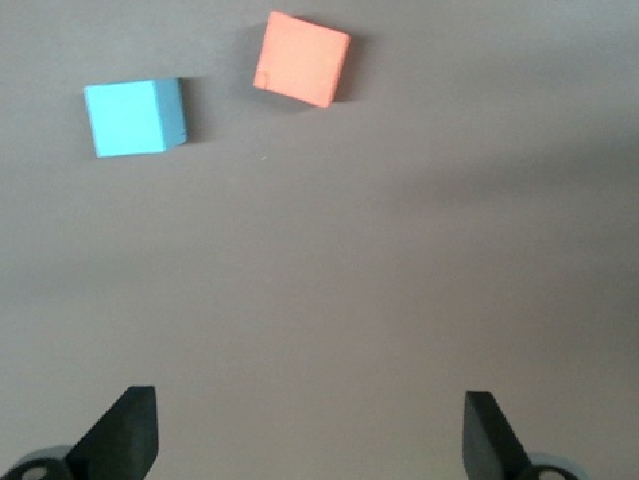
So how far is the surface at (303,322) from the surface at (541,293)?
246 mm
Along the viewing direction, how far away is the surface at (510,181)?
489 mm
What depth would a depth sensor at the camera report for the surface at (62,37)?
479 mm
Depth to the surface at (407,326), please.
548 mm
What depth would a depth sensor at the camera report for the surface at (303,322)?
556 mm
